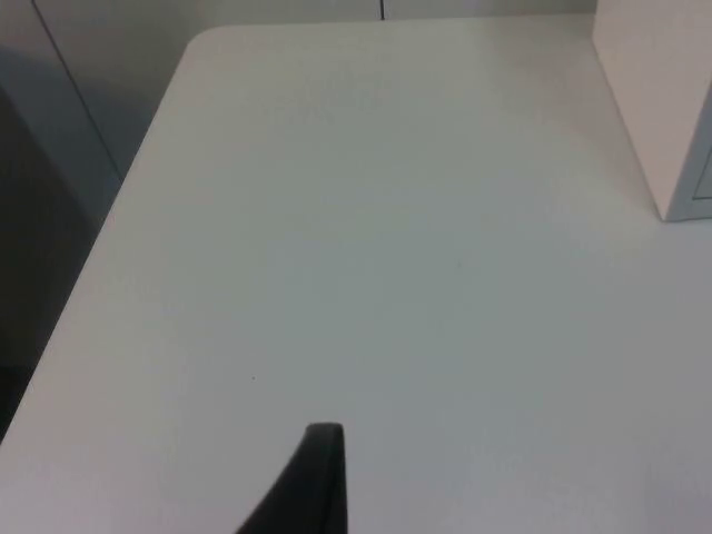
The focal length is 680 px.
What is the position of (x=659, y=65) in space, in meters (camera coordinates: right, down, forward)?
(0.222, -0.160, 0.513)

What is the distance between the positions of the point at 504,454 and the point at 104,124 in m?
0.70

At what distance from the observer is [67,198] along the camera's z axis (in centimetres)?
100.3

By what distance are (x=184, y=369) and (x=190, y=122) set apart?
28.5 cm

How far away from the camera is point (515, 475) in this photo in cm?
40.5

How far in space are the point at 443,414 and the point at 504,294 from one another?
0.354ft

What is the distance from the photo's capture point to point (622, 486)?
1.298ft

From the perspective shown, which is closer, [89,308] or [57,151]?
[89,308]

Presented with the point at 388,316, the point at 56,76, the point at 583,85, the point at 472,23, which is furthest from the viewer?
the point at 56,76

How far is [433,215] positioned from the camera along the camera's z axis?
21.67 inches

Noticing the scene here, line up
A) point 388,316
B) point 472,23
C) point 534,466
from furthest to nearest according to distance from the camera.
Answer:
point 472,23
point 388,316
point 534,466

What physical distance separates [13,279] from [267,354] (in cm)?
80.8

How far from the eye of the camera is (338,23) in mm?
750

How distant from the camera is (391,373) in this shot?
45.8 centimetres

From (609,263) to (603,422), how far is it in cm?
13.2

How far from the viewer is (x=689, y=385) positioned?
0.43 m

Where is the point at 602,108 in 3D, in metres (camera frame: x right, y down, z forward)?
(0.218, -0.154, 0.618)

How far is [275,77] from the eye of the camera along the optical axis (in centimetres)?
69.6

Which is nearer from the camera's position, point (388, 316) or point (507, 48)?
point (388, 316)

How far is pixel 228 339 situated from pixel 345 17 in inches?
16.71

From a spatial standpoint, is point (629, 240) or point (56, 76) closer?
point (629, 240)

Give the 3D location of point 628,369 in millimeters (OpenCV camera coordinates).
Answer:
(173, 59, 444)

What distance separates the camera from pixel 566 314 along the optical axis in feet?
1.56
